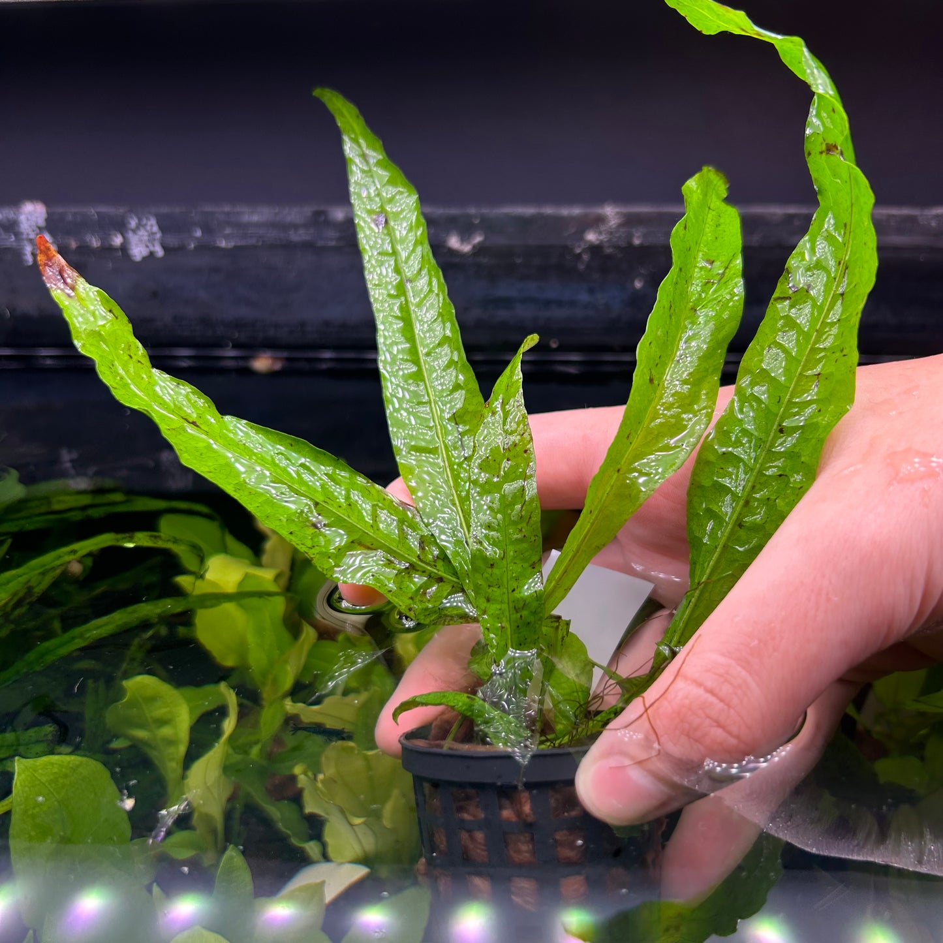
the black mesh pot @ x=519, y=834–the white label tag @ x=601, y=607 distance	86 mm.
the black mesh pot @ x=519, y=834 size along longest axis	50 mm.
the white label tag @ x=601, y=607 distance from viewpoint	302 mm.
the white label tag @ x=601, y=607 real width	22 mm.
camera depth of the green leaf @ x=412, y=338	240 mm.
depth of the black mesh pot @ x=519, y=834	225 mm.
